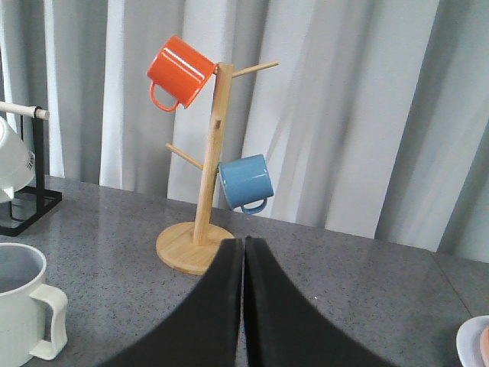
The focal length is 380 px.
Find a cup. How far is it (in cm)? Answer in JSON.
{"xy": [245, 179], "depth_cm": 53.4}
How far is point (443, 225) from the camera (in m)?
0.714
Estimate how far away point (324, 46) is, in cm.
60.8
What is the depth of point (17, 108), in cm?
53.6
